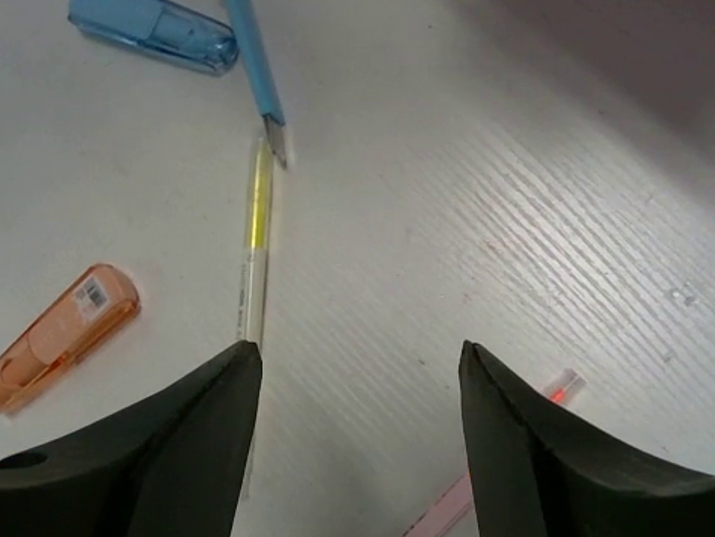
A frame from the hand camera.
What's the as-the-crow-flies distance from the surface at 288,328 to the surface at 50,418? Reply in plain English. Going straight from the surface at 288,328 to the surface at 50,418 covers 11.9 cm.
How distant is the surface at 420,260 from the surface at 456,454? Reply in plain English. Between the surface at 456,454 and the surface at 420,260, the distance is 7.7 cm.
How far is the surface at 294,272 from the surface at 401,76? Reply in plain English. Going straight from the surface at 294,272 to the surface at 401,76 covers 9.3 cm.
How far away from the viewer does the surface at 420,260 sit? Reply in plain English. The camera sees the surface at 420,260 at a depth of 23.5 cm.
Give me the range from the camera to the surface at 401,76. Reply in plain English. The scene depth at the surface at 401,76 is 24.8 cm.
